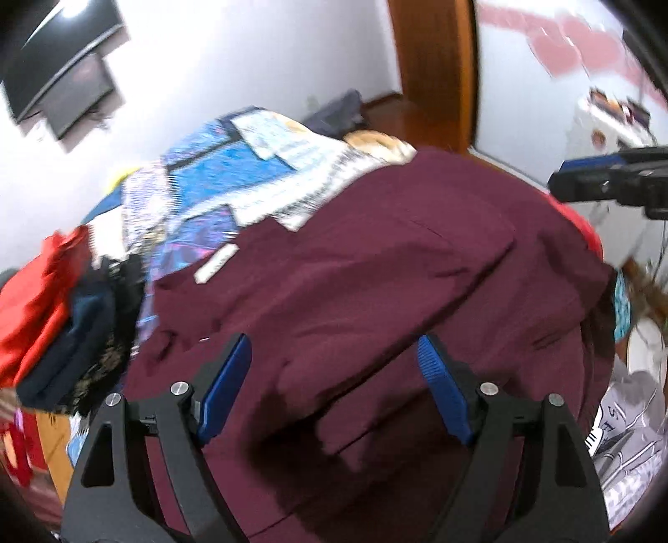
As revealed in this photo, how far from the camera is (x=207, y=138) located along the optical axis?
0.59 metres

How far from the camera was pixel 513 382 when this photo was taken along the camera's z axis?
114 mm

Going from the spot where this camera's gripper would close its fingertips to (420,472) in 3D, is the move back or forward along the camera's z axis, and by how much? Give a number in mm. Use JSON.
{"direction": "back", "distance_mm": 33}

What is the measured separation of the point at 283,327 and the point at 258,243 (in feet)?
0.57

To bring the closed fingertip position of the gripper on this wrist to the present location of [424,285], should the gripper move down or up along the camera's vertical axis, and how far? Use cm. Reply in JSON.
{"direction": "up", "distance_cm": 2.6}

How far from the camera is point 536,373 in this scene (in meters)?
0.11

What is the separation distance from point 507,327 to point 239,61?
1628mm

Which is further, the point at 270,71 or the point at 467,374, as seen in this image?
the point at 270,71

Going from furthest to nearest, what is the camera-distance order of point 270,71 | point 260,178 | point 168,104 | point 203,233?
1. point 270,71
2. point 168,104
3. point 260,178
4. point 203,233

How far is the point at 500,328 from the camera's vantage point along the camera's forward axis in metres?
0.13

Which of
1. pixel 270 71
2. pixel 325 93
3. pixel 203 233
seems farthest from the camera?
pixel 325 93

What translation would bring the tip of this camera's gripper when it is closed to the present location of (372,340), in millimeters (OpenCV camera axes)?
(20, 1, -2)

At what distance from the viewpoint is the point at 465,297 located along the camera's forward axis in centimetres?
14.4

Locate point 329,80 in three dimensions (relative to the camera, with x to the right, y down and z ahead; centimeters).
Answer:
(-3.7, -133.1, 144.4)

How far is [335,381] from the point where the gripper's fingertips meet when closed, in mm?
24

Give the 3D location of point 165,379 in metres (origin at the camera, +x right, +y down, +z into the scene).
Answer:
(-0.180, 0.116, 0.211)

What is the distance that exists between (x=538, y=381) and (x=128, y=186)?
2.974 feet

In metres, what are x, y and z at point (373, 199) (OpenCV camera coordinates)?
(0.043, -0.079, 0.277)

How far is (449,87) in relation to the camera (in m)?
1.36

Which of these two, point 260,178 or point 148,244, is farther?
point 260,178

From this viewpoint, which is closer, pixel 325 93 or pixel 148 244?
pixel 148 244

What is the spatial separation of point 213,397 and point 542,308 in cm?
19.2

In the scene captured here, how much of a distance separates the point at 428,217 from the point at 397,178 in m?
0.15

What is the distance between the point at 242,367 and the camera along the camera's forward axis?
3.70 inches

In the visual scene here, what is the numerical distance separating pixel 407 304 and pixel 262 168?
483mm

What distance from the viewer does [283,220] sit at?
1.196ft

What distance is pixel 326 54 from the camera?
1281 mm
